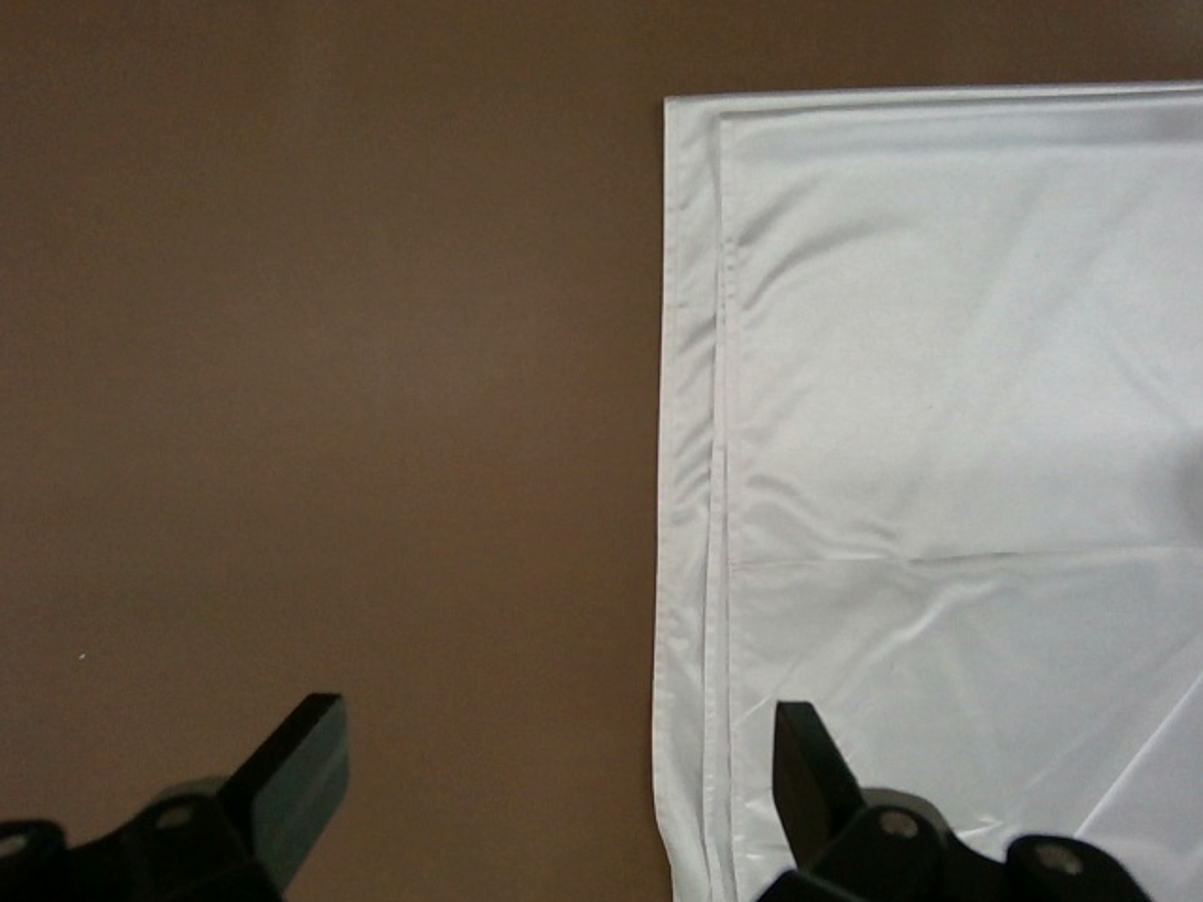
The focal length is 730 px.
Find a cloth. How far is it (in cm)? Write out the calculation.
Position in the image: (933, 374)
Opposite edges: (927, 91), (927, 797)
Span in the image = 797 - 91 = 706 px
Physical span ≈ 56.8 cm
Distance from the camera = focal length × physical span / span in the image = 730 × 56.8 / 706 = 58.7 cm
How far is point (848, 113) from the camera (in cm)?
56.1
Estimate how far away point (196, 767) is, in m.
0.650
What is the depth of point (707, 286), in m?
0.582
